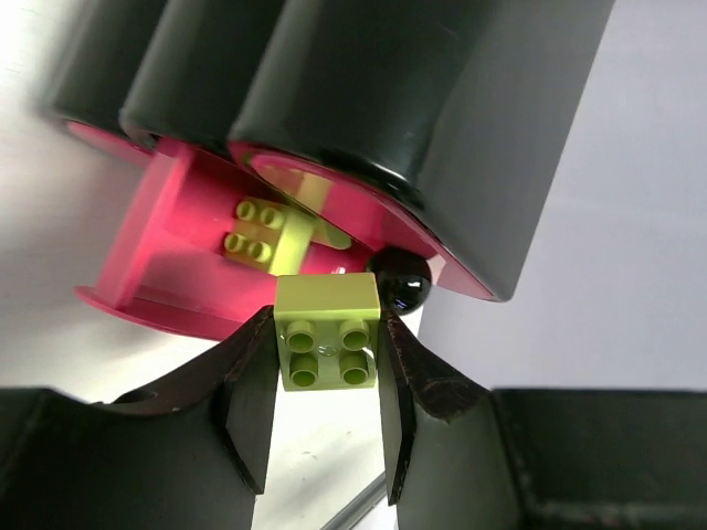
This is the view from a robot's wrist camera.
How distant is the lime block seen at (328, 304) from the black knob seen at (398, 289)?
A. 0.035 m
B. 0.052 m
Answer: B
I need to know if the lime block seen at (328, 304) is closer than 0.2 m to the camera.
A. No
B. Yes
Answer: B
Depth estimate for pixel (489, 235), please.
A. 0.167 m
B. 0.079 m
Answer: A
What's the 3D distance pixel (19, 223) to pixel (489, 235)?
A. 0.210 m
B. 0.778 m
C. 0.404 m
Answer: A
